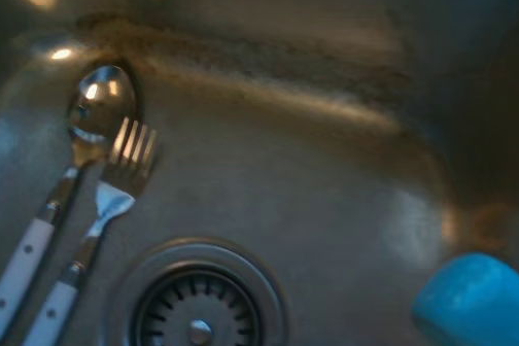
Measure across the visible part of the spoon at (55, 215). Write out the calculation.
Physical size ≈ 19.7 cm
Edge pixels: (2, 338), (121, 68)
Size in the image = √((121 − 2)² + (338 − 68)²) = 295 px
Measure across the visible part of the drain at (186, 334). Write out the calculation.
Physical size ≈ 12.1 cm
Edge pixels: (102, 334), (287, 334)
Size in the image = 287 − 102 = 185 px
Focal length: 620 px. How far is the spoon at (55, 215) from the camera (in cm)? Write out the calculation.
Depth = focal length × physical size ÷ size in the image = 620 × 19.7 ÷ 295 = 41.4 cm
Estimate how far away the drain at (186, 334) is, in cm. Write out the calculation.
Depth = focal length × physical size ÷ size in the image = 620 × 12.1 ÷ 185 = 40.6 cm
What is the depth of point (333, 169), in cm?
44.6
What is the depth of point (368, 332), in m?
0.420
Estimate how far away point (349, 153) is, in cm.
44.9
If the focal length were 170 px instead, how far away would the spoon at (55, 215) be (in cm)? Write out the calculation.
Depth = focal length × physical size ÷ size in the image = 170 × 19.7 ÷ 295 = 11.4 cm
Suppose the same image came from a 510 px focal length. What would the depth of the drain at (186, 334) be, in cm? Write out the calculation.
Depth = focal length × physical size ÷ size in the image = 510 × 12.1 ÷ 185 = 33.4 cm
